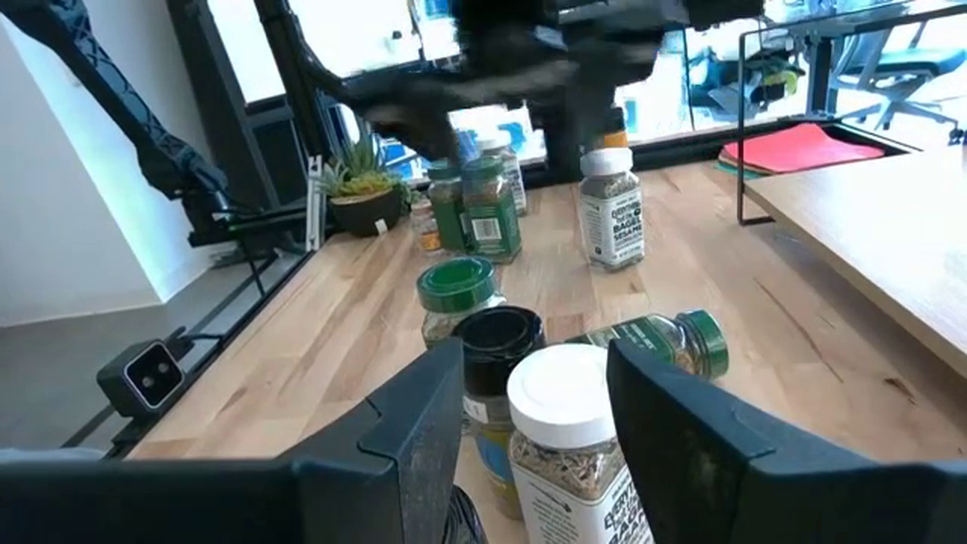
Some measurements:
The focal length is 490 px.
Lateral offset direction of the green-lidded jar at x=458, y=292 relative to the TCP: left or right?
left

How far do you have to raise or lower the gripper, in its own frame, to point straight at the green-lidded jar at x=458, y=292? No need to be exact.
down by 0.04 metres

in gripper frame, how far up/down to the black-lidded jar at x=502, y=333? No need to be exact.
down by 0.05 metres

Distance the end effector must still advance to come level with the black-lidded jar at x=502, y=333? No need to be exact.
approximately 0.10 metres

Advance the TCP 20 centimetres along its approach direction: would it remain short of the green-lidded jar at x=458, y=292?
no

